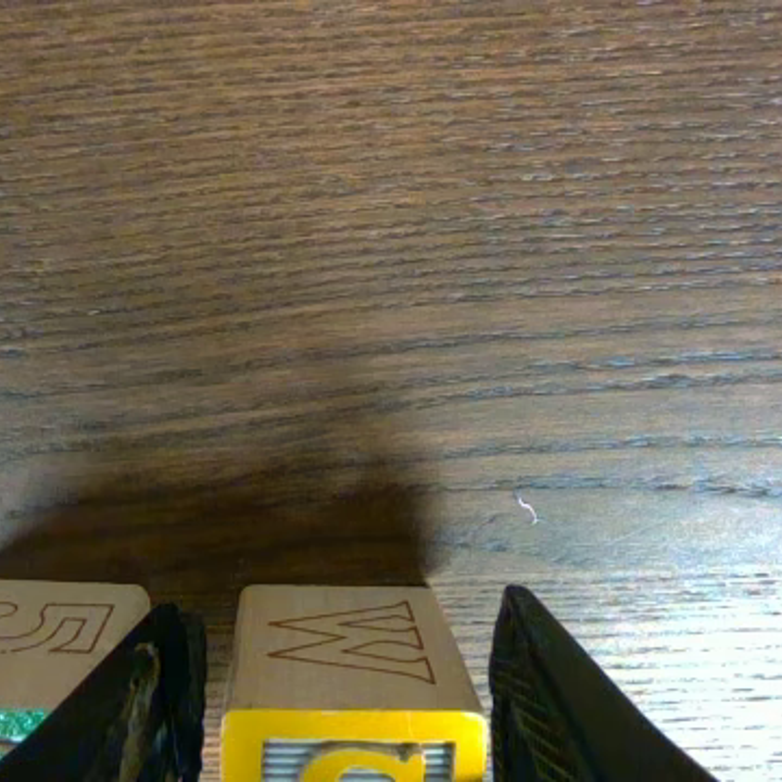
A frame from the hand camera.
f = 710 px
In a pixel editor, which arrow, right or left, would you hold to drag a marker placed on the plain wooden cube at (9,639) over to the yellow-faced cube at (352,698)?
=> Right
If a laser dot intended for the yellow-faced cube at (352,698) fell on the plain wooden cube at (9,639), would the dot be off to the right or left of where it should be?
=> Left
